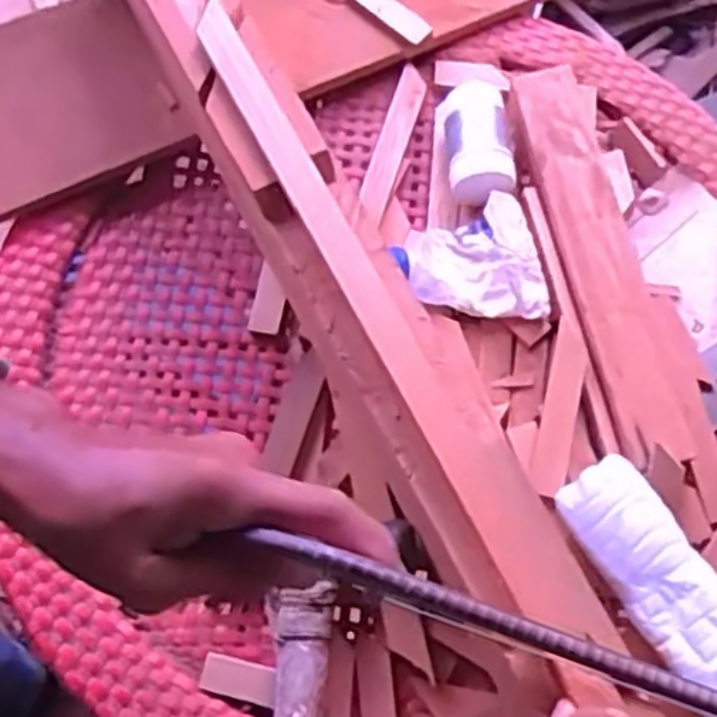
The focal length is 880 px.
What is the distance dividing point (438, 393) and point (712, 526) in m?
0.235

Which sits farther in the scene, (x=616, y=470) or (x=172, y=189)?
(x=172, y=189)

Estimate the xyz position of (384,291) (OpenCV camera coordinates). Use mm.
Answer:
(15, -36, 486)

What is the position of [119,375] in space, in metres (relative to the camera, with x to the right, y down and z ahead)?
(-0.164, 0.012, 0.621)

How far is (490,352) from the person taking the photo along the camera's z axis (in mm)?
606

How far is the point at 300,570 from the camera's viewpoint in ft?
1.221

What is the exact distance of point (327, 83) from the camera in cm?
66.4

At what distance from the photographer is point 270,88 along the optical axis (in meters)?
0.523

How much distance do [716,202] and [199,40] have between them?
0.386 m

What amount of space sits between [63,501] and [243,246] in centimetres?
31.3

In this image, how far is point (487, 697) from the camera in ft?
1.733

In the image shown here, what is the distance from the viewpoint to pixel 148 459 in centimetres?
37.6

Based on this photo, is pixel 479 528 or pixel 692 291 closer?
pixel 479 528

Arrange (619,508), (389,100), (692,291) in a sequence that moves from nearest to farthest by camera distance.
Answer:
(619,508), (692,291), (389,100)

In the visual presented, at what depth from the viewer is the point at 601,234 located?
59.2cm

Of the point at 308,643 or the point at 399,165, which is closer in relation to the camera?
the point at 308,643

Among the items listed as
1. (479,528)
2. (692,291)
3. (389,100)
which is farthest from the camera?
(389,100)

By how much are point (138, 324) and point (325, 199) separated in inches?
7.98

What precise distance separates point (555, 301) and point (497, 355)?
0.178 feet

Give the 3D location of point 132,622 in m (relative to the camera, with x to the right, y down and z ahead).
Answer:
(-0.142, 0.167, 0.560)

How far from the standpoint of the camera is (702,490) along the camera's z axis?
57.6cm

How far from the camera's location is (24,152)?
0.649 m

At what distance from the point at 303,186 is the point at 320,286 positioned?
0.056m
